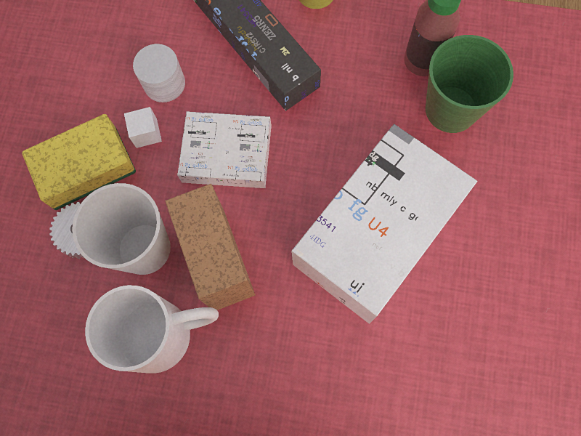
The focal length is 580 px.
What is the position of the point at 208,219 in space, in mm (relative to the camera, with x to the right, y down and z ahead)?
(-73, 2, 520)

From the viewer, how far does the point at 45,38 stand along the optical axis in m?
0.679

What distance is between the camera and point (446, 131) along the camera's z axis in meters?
0.630

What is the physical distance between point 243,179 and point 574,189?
0.346m

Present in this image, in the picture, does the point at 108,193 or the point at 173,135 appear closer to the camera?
the point at 108,193

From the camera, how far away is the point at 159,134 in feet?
2.084

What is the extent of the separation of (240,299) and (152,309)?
0.292ft

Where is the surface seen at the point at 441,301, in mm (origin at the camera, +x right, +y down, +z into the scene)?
(151, 83, 584)

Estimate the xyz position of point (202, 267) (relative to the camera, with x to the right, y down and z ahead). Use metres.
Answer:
(-0.076, 0.043, 0.508)

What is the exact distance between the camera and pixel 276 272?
0.596 metres

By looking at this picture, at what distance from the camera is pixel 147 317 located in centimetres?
58.3

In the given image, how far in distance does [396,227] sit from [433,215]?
0.120 feet

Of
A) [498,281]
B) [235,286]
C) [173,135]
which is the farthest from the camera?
[173,135]

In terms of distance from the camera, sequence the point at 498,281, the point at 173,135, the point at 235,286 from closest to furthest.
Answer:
the point at 235,286 → the point at 498,281 → the point at 173,135

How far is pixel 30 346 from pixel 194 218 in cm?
22.4

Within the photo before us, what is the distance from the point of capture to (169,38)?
26.56 inches

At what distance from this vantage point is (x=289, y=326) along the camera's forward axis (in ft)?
1.905

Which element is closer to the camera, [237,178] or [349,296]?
[349,296]

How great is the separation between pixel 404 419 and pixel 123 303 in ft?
0.941

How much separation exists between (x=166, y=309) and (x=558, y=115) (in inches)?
18.19

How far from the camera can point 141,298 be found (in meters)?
0.554

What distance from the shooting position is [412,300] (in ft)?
1.918

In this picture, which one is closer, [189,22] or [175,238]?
[175,238]
